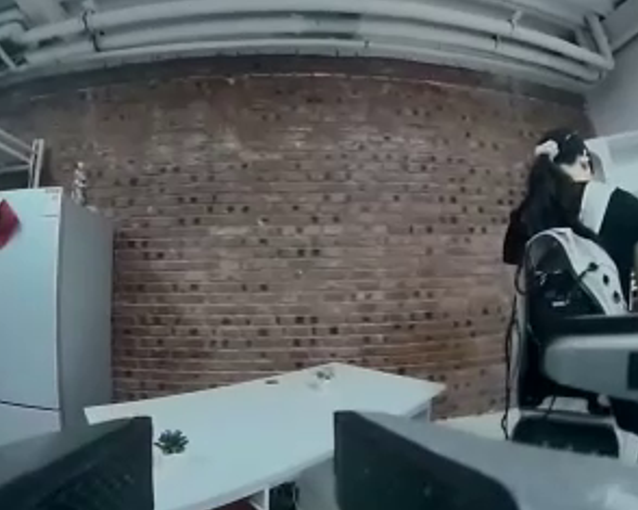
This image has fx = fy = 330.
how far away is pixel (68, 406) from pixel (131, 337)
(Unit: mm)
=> About 550 millimeters, straight-line.
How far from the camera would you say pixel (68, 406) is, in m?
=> Around 0.913 meters.
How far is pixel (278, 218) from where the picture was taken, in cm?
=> 163.5 centimeters, roughly.
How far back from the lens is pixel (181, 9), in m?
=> That's 1.223 meters.
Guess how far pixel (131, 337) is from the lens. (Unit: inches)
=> 56.7 inches from the camera.
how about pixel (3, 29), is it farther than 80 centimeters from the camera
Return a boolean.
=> true
